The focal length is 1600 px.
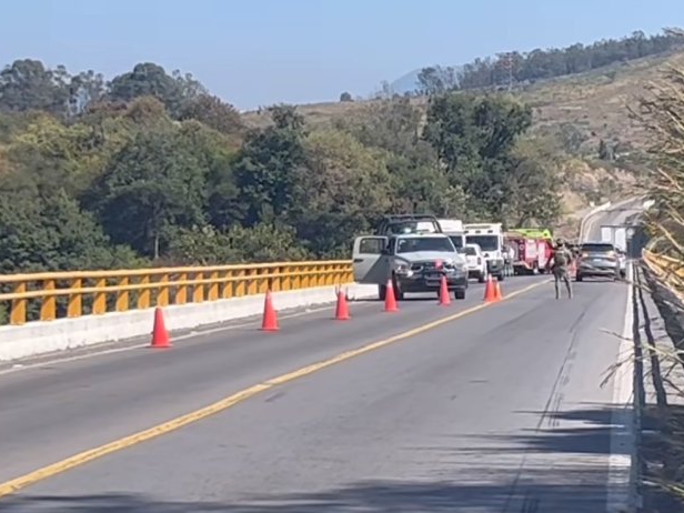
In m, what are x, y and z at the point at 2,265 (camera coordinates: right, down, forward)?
(-14.43, 0.40, 67.78)

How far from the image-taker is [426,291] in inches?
1760

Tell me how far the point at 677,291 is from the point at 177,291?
24793mm

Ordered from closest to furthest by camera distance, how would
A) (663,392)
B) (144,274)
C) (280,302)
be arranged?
(663,392), (144,274), (280,302)

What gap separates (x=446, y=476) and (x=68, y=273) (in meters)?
13.9

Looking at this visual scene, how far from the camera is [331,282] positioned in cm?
4634

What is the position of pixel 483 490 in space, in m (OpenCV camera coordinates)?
(0.99, 1.64, 11.21)

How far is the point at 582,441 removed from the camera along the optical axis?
13.8m

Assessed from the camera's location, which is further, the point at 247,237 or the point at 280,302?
the point at 247,237

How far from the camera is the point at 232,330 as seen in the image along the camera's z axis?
100 ft

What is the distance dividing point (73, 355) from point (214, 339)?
15.0ft

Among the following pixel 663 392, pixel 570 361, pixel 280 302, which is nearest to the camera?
pixel 663 392

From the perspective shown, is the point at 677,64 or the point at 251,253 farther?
the point at 251,253

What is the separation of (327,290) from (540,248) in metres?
36.8

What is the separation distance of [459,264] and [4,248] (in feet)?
96.3

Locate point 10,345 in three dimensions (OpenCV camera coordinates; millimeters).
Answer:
(-4674, 1261, 22468)

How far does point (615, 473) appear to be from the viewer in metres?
11.9

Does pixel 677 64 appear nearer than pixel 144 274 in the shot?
Yes

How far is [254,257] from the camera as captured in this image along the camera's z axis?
240 feet

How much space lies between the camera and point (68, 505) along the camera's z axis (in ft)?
34.5

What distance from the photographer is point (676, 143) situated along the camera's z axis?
7417mm

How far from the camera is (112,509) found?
1037 cm

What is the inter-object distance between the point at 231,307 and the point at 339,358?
39.6ft
